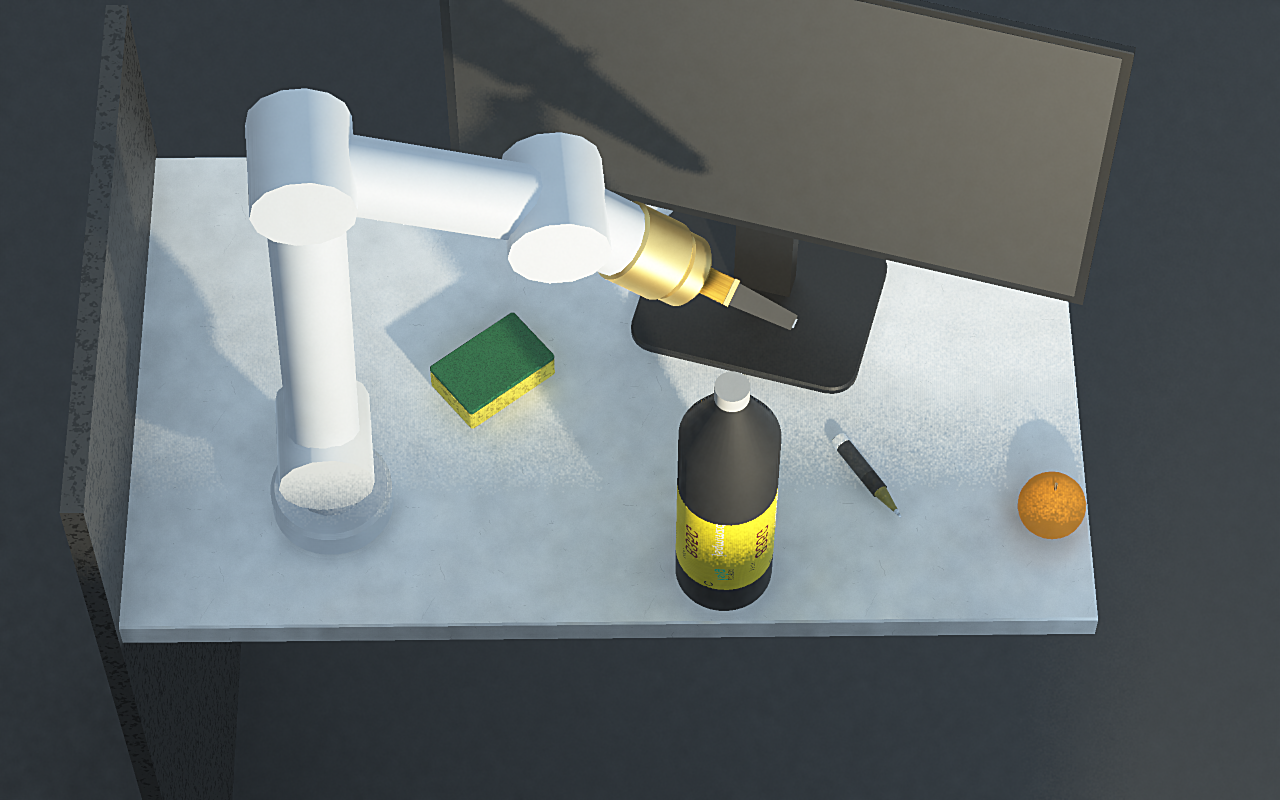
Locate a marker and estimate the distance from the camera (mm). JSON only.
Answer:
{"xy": [863, 470], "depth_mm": 3104}

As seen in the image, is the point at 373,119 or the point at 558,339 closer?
the point at 558,339

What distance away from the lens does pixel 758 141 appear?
299.8 cm

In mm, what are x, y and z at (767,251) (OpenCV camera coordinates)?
(119, -139, 3156)

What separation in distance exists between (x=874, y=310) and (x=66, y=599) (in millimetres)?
1290

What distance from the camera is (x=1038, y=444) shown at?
10.290 feet

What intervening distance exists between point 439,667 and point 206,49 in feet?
3.23

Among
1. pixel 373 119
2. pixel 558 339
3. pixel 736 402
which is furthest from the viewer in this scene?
pixel 373 119

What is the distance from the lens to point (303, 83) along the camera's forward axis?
446.6 centimetres

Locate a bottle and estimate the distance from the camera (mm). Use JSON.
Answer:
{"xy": [727, 496], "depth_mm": 2869}

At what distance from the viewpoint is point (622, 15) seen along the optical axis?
290.0 cm

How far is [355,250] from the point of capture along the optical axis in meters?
3.25

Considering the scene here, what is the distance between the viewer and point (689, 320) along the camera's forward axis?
3.20 metres

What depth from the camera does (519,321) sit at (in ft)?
10.40

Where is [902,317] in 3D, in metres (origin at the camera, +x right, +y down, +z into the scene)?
(0.250, -0.078, 3.210)

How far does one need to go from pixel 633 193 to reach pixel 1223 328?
1.37 meters

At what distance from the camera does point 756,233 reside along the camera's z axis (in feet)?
10.29

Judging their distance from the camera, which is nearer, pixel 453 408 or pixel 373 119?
pixel 453 408

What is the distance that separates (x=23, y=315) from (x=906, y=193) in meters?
1.63
